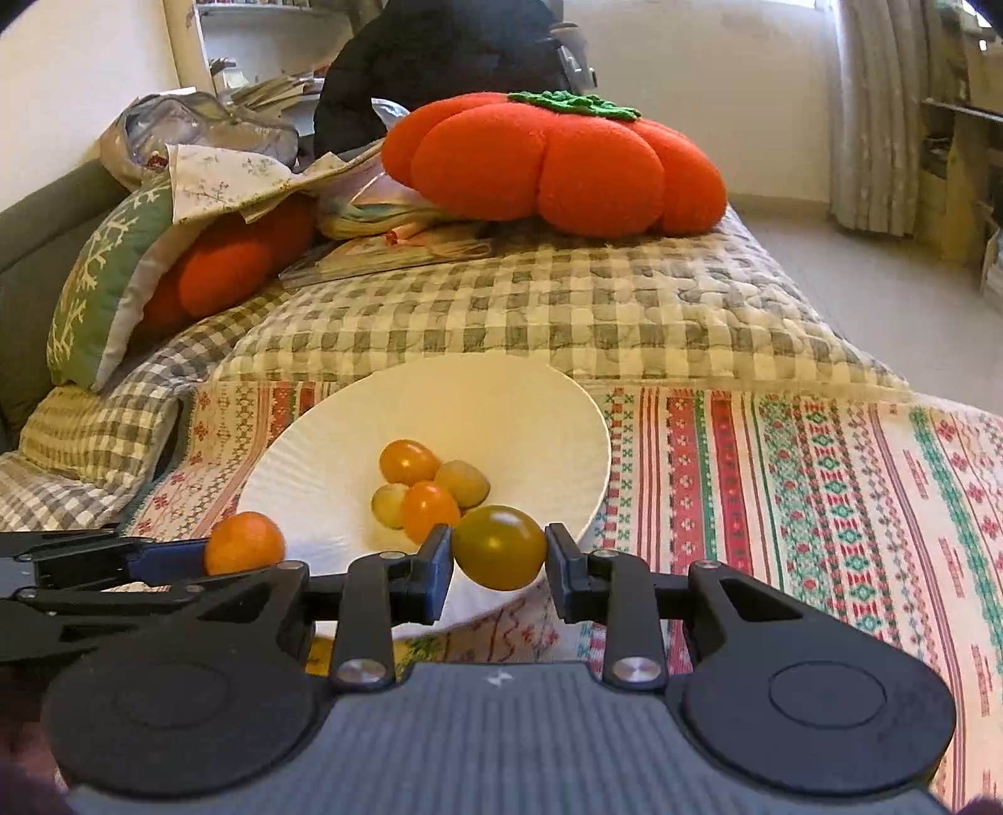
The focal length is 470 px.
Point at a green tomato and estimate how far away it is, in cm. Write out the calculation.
Position in the image: (499, 547)
Edge pixels: (480, 583), (517, 509)
Size in pixels = √((517 - 480)² + (583 - 509)²) = 83 px
True size ≈ 2.4 cm
Depth = focal length × true size / size in pixels = 470 × 2.4 / 83 = 13.6 cm
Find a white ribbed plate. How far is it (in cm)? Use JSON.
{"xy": [513, 417], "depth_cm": 28.0}
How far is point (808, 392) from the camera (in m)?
0.260
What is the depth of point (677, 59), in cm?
140.5
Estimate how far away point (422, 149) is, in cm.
36.6
